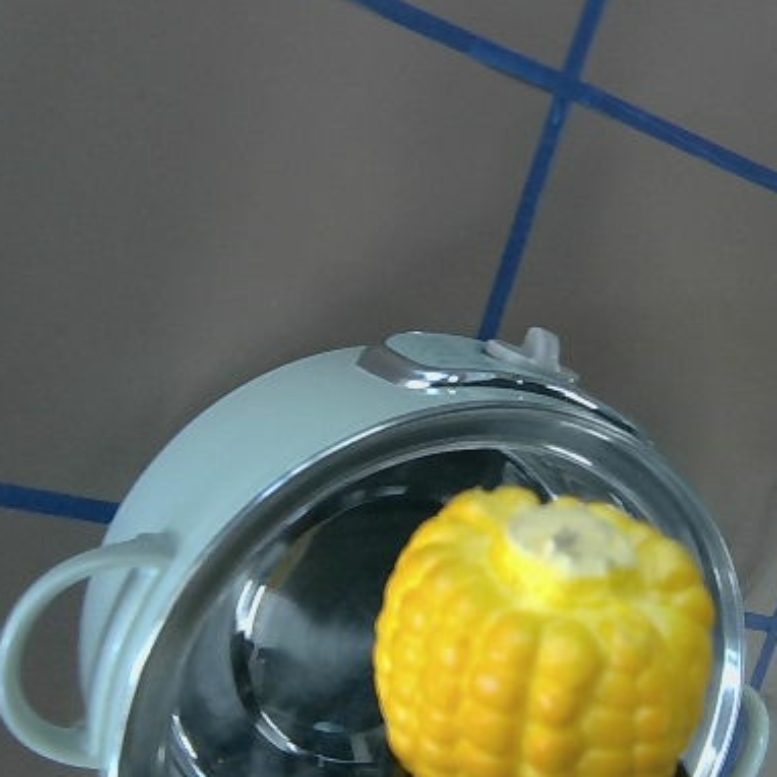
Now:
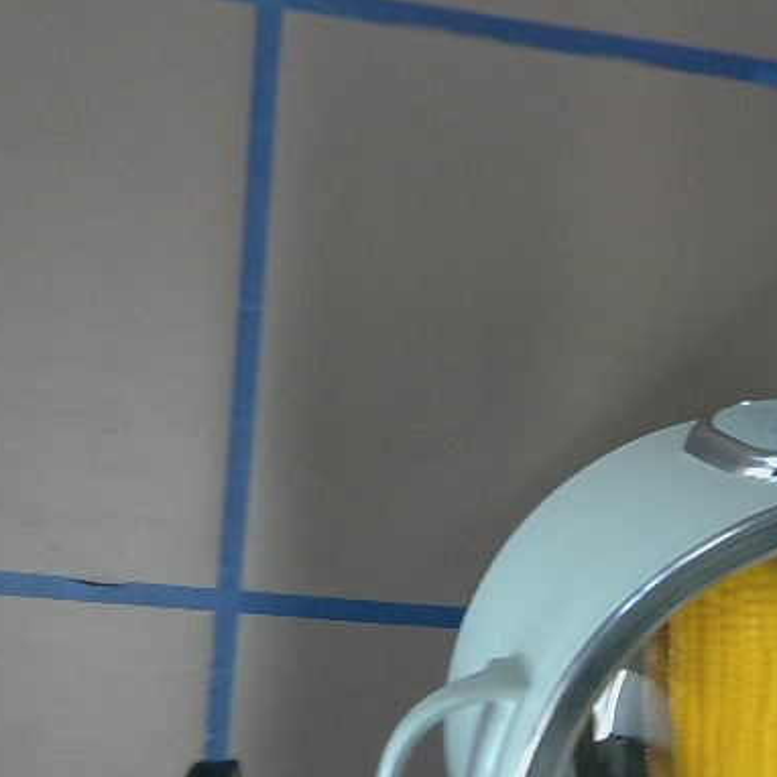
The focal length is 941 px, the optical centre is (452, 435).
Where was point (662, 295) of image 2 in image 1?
[358, 231]
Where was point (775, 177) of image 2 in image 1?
[473, 144]
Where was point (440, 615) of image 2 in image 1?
[94, 509]
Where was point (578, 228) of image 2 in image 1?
[288, 149]
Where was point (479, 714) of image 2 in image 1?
[120, 583]
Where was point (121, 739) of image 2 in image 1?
out of view
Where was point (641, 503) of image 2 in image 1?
[308, 400]
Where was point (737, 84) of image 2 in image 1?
[451, 50]
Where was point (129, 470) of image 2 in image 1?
out of view
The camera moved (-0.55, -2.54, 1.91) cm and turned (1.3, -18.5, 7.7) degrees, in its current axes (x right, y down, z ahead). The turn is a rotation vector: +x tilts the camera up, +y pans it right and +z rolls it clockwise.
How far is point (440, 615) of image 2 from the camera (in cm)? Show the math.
In image 1: (94, 509)
Lens distortion: small
Without the rotation = (94, 509) rotated by (-1.3, 18.5, -7.7) degrees = (426, 550)
Shift in y = 550 - 615 = -65 px
Pixels from centre = 550 - 435 = 115 px
Depth = (focal length * move down - pixels from centre * move ahead) / shift = (941 * (-2.54) - 115 * 1.91) / (-65) = (-2390.14 - 219.65) / (-65) = -2609.79 / (-65) = 40.2 cm
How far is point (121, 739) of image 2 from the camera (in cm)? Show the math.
In image 1: out of view, so can't triangulate
Depth by eye ≈ 39.3 cm
